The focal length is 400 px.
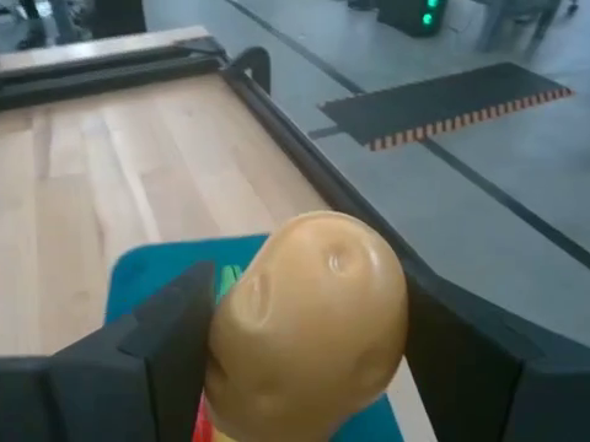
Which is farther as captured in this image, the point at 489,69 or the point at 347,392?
the point at 489,69

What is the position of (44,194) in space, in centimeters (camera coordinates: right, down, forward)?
(-23.3, -2.5, 34.7)

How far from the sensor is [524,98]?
246.7 centimetres

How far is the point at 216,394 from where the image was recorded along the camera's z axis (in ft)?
0.291

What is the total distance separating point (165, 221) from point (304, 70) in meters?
2.477

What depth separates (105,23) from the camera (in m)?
2.038

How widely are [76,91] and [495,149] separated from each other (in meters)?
2.029

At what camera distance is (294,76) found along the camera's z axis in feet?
8.308

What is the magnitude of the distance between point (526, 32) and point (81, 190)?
3.839 m

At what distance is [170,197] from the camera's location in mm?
357

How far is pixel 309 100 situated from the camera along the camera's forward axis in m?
2.316

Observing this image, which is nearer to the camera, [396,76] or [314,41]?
[396,76]

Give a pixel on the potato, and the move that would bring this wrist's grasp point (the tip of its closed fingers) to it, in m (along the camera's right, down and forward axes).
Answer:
(309, 324), offset (0.002, 0.003, -0.028)

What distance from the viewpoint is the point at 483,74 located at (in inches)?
105.91

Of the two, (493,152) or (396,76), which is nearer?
(493,152)

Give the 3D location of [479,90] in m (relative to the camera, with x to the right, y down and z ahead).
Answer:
(1.126, -0.803, 2.522)

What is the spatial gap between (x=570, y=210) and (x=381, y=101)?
109.4cm

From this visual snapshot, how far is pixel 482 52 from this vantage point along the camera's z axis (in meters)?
2.938
